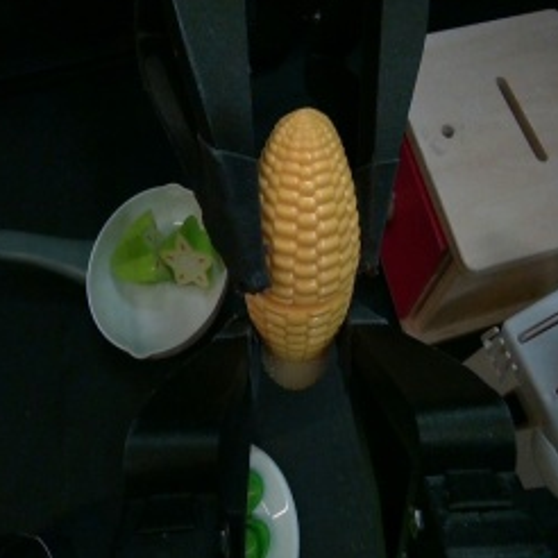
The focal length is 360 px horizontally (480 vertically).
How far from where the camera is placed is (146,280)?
29.1 cm

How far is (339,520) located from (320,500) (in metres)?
0.015

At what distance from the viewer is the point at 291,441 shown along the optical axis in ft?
0.868

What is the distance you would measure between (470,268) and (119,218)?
0.869 ft

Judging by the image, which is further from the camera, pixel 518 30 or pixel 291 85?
pixel 291 85

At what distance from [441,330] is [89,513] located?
0.279 metres

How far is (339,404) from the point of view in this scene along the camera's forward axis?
275 millimetres

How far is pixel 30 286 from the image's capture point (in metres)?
0.308

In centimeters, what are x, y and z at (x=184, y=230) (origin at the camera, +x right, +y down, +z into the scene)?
(-7.7, -3.0, 29.0)

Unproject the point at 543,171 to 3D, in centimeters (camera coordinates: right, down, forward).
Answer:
(16.7, -5.1, 22.1)

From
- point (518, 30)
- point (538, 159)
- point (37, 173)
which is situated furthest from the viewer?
point (37, 173)

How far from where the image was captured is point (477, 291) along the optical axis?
0.779 feet

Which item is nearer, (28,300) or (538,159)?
(538,159)

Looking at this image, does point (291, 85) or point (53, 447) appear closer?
point (53, 447)

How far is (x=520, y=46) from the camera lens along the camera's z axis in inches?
10.36

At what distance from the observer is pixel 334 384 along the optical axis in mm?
280

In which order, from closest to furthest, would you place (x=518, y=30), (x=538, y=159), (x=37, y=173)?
(x=538, y=159)
(x=518, y=30)
(x=37, y=173)

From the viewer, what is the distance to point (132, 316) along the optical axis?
0.966 ft

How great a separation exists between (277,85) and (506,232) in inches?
11.10

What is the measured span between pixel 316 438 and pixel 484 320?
15.3 cm

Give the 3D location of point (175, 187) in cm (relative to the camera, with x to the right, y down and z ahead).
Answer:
(-9.0, -6.0, 31.1)

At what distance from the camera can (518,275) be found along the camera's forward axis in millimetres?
223

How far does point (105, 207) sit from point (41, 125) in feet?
0.397
